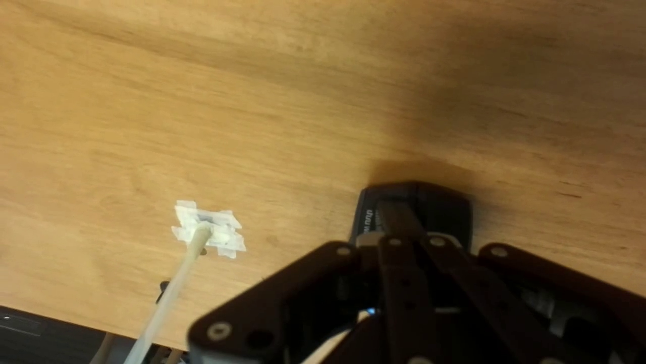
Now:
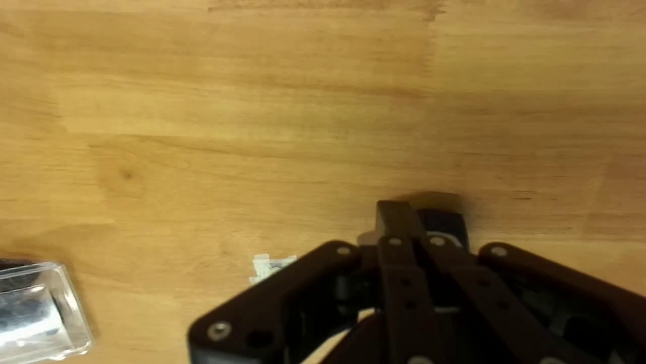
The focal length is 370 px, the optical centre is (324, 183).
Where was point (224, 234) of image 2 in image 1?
[135, 166]
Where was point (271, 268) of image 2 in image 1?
[199, 221]
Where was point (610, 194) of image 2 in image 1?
out of view
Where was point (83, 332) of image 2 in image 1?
out of view
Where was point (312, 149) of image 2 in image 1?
[258, 61]
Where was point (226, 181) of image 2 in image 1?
[131, 89]
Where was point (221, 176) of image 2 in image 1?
[123, 81]
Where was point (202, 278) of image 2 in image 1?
[111, 216]
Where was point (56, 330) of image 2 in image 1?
out of view
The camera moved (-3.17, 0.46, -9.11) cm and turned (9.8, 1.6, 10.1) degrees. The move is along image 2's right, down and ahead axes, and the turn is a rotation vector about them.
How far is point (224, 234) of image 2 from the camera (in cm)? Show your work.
Same point in image 1: (135, 166)
Lens distortion: small
With the camera's turn undone = (135, 166) rotated by (-9.8, -1.6, -10.1) degrees = (125, 265)
Disparity in x = 125 - 224 = -99 px
Pixels from centre = 125 - 324 = -199 px
Depth = (focal length * move right - pixels from centre * move ahead) / disparity = (370 * (-3.17) - (-199) * (-9.11)) / (-99) = (-1172.9 - 1812.89) / (-99) = -2985.79 / (-99) = 30.2 cm
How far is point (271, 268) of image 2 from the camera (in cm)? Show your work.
Same point in image 1: (199, 221)
Lens distortion: small
With the camera's turn undone = (199, 221) rotated by (-9.8, -1.6, -10.1) degrees = (197, 311)
Disparity in x = 197 - 271 = -74 px
Pixels from centre = 197 - 324 = -127 px
Depth = (focal length * move right - pixels from centre * move ahead) / disparity = (370 * (-3.17) - (-127) * (-9.11)) / (-74) = (-1172.9 - 1156.97) / (-74) = -2329.87 / (-74) = 31.5 cm
